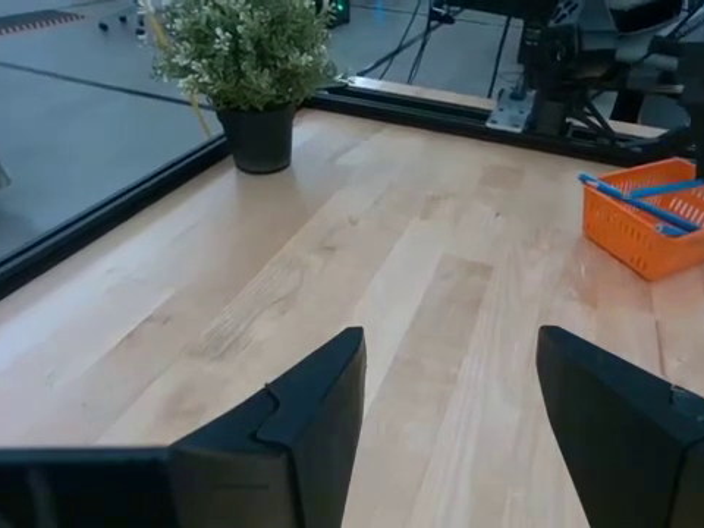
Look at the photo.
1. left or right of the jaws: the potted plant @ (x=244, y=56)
left
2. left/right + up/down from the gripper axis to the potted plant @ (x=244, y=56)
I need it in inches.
left: 6.5 in, up: 3.5 in
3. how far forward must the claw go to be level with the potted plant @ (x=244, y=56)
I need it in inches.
14.5 in
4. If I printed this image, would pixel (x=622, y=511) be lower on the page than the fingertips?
yes
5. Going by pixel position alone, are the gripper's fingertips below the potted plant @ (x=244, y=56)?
yes
